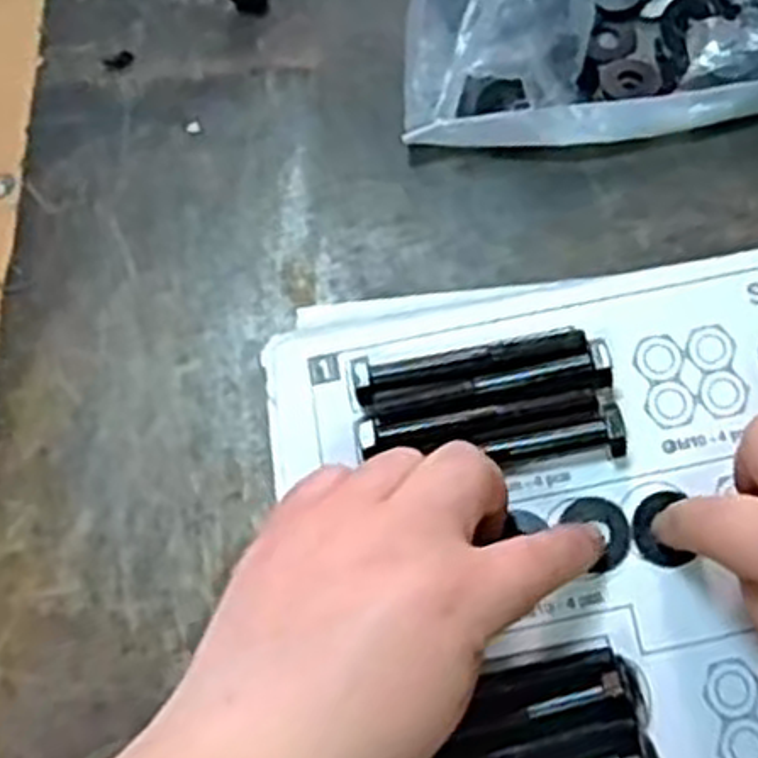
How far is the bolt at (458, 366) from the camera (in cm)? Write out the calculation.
Opposite edges: (354, 389), (586, 337)
Actual span ≈ 8.2 cm
Span in pixels = √((586 - 354)² + (389 - 337)²) = 238 px
Focal length ≈ 1130 px
Depth = focal length × actual span / span in pixels = 1130 × 8.2 / 238 = 38.9 cm
